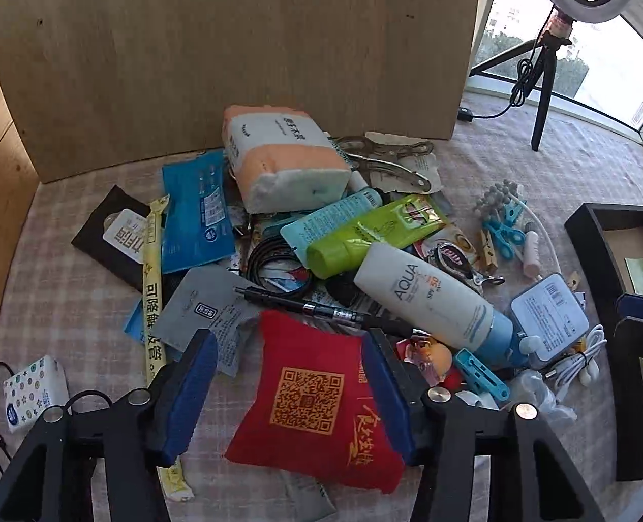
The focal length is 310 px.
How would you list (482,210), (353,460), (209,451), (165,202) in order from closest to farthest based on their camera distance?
(353,460)
(209,451)
(165,202)
(482,210)

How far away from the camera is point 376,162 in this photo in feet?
0.94

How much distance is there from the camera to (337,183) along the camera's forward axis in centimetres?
24.8

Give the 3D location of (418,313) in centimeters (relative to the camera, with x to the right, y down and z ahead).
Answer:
(6.8, 3.6, 21.0)

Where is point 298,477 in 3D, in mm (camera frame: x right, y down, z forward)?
(-12, 151, 180)

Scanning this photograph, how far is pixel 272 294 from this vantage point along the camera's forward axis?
0.712ft

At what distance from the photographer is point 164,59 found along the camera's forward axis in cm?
22.3

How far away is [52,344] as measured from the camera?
7.77 inches

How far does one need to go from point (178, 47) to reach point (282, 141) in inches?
5.76

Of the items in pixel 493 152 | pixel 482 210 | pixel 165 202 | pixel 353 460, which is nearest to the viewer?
pixel 353 460

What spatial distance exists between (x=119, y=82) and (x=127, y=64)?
22 millimetres

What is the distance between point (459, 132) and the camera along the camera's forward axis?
0.36m

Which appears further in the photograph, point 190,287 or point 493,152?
point 493,152

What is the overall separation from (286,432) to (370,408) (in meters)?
0.05

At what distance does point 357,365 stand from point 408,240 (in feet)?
0.39

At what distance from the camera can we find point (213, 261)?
0.768 feet

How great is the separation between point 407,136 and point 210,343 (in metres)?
0.33

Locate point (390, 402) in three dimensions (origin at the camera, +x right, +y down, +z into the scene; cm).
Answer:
(2.1, 4.2, 8.4)

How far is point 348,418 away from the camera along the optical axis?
0.16 meters

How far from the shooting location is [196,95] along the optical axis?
260 mm

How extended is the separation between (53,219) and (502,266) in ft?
1.61

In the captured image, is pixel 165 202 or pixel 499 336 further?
pixel 165 202

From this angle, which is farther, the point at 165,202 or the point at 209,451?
the point at 165,202
